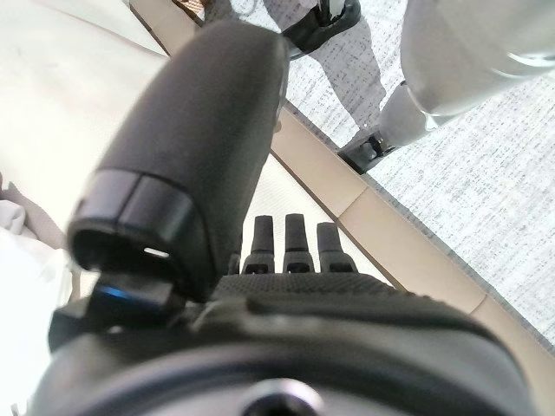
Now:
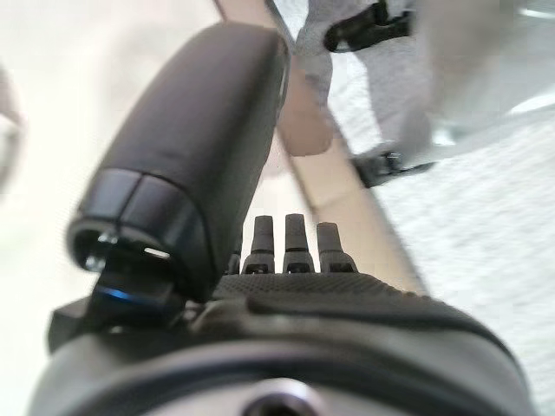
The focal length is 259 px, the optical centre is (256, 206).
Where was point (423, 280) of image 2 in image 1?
[437, 237]
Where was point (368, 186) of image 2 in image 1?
[361, 173]
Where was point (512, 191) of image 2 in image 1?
[486, 136]
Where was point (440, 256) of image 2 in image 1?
[445, 212]
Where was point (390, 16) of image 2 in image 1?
[332, 16]
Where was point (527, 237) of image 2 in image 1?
[511, 171]
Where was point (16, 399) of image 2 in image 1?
out of view
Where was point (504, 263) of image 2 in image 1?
[499, 200]
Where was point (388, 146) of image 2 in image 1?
[368, 131]
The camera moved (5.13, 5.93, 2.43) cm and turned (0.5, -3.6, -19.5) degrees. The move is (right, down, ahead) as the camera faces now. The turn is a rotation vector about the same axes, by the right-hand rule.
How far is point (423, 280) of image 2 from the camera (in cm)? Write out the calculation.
In image 1: (437, 237)
Lens distortion: small
Without the rotation = (437, 237) rotated by (-0.5, 3.6, 19.5) degrees = (440, 305)
Parallax in y = 305 - 280 = 25 px
Pixels from centre = 305 - 206 = 99 px
Depth = (focal length * move down - pixels from centre * move ahead) / parallax = (259 * 5.93 - 99 * 2.43) / 25 = (1535.87 - 240.57) / 25 = 1295.3 / 25 = 51.8 cm
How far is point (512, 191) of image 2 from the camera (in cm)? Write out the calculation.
In image 1: (486, 136)
Lens distortion: small
Without the rotation = (486, 136) rotated by (-0.5, 3.6, 19.5) degrees = (527, 223)
Parallax in y = 223 - 191 = 32 px
Pixels from centre = 223 - 206 = 17 px
Depth = (focal length * move down - pixels from centre * move ahead) / parallax = (259 * 5.93 - 17 * 2.43) / 32 = (1535.87 - 41.31) / 32 = 1494.56 / 32 = 46.7 cm
